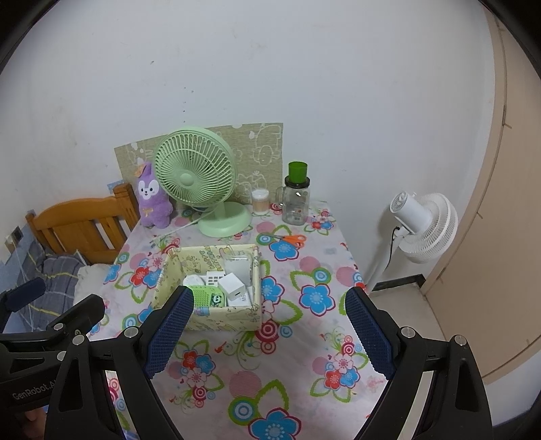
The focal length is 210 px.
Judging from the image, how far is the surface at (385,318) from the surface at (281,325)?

Roughly 0.346m in a straight line.

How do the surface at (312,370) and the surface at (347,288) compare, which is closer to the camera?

Looks like the surface at (312,370).

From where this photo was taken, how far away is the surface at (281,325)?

Close to 0.390m.

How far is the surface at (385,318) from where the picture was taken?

Close to 0.080m.

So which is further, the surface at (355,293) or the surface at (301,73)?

It would be the surface at (301,73).

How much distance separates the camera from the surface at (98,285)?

It's 0.508m away.

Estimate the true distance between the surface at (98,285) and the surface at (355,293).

About 0.755m, straight-line.

